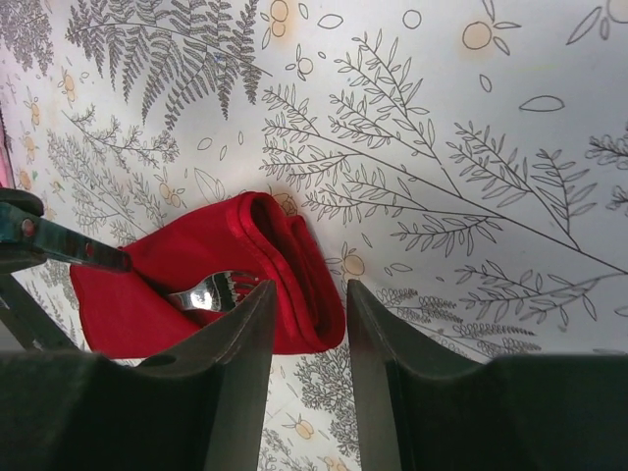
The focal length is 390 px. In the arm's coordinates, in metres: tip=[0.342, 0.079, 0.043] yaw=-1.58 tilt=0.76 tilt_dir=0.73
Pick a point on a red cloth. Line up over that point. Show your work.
Red cloth: pixel (242, 233)
Going straight down, the gripper lands at: (348, 263)
Gap right in the picture ~ -0.032 m
Gap up in the picture ~ 0.018 m
Picture right, in the arm's axes = (cos(yaw), sin(yaw)) = (cos(-1.58), sin(-1.58)) = (-0.009, -1.000)
Picture up, in the arm's axes = (-sin(yaw), cos(yaw)) = (1.000, -0.009)
Move = gap right * picture right + gap up * picture up = -0.032 * (-0.009, -1.000) + 0.018 * (1.000, -0.009) = (0.018, 0.032) m
Target = tip + move = (0.342, 0.079) + (0.018, 0.032) = (0.360, 0.111) m
Length of the move = sqrt(0.018**2 + 0.032**2) = 0.037 m
Lined up to begin with (within 0.02 m)? 0.037 >= 0.02, so no
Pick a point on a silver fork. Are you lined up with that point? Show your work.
Silver fork: pixel (219, 293)
Going straight down, the gripper lands at: (348, 263)
Gap right in the picture ~ -0.075 m
Gap up in the picture ~ -0.032 m
Picture right, in the arm's axes = (cos(yaw), sin(yaw)) = (cos(-1.58), sin(-1.58)) = (-0.009, -1.000)
Picture up, in the arm's axes = (-sin(yaw), cos(yaw)) = (1.000, -0.009)
Move = gap right * picture right + gap up * picture up = -0.075 * (-0.009, -1.000) + (-0.032) * (1.000, -0.009) = (-0.031, 0.075) m
Target = tip + move = (0.342, 0.079) + (-0.031, 0.075) = (0.311, 0.154) m
Length of the move = sqrt((-0.031)**2 + 0.075**2) = 0.081 m
Lined up (within 0.02 m)? 0.081 >= 0.02, so no
